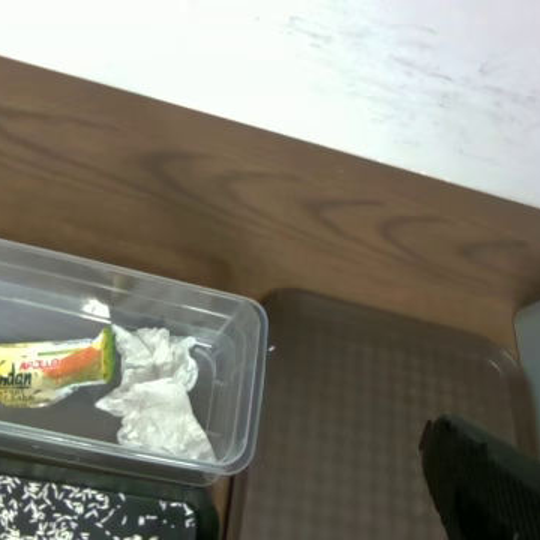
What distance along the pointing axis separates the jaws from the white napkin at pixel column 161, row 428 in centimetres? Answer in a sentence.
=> The forward offset of the white napkin at pixel column 161, row 428 from the gripper's fingertips along the gripper's axis is 23 cm.
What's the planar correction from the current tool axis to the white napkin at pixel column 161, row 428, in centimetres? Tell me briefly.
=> Move 3 cm left and 22 cm down.
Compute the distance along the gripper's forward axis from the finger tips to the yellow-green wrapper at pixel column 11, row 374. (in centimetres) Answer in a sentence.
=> The axial distance from the jaws to the yellow-green wrapper at pixel column 11, row 374 is 26 cm.
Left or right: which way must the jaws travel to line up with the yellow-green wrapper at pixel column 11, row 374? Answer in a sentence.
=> The lateral correction needed for the yellow-green wrapper at pixel column 11, row 374 is to the left.
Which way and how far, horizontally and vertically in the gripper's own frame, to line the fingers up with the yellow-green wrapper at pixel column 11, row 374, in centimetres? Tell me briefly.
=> Go 16 cm left and 19 cm down.
